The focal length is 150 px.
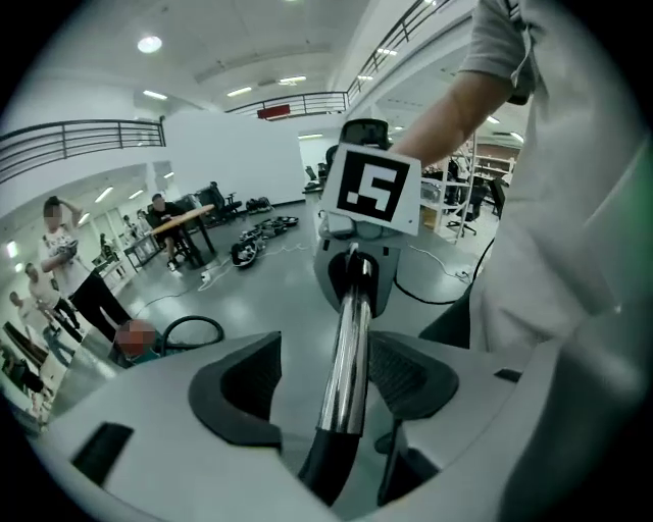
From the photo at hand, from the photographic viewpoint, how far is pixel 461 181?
5.806ft

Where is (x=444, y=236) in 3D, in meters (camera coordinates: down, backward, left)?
(-0.368, -2.245, -2.007)

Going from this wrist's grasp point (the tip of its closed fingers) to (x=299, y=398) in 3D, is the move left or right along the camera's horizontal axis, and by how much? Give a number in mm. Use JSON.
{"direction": "left", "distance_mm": 153}

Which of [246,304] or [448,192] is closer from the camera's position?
[246,304]

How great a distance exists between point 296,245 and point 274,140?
3.46m

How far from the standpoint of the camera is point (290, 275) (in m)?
1.56

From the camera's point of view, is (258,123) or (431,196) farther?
(258,123)

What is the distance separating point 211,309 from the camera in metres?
1.23

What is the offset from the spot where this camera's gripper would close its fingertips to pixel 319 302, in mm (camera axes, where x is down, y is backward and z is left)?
(314, -1124, 62)

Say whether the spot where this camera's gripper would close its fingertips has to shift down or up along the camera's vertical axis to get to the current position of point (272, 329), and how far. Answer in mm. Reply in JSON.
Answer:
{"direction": "down", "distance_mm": 478}

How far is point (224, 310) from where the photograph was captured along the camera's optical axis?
1.22 meters

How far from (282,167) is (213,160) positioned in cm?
194.0

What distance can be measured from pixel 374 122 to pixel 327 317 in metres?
1.38

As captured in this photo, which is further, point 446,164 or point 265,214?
point 265,214

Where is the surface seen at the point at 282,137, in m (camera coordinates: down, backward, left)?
(-3.304, -3.506, 1.211)

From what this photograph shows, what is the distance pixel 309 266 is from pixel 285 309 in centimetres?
59.5

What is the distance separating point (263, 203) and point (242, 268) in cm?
280.9

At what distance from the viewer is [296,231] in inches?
99.59

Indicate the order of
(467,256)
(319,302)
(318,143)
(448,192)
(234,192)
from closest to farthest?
(319,302) → (467,256) → (448,192) → (234,192) → (318,143)

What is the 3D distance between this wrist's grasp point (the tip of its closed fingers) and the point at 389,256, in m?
0.10

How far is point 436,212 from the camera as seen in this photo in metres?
2.14

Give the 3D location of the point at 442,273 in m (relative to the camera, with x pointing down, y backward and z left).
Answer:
(0.163, -1.328, -1.157)

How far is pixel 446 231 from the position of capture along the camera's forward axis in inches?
93.86

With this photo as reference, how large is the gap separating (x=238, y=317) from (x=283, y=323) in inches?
16.60

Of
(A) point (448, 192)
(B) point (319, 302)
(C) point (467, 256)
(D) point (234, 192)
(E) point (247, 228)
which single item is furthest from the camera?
(D) point (234, 192)

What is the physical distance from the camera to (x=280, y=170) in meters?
3.94

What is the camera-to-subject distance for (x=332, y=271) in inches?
7.57
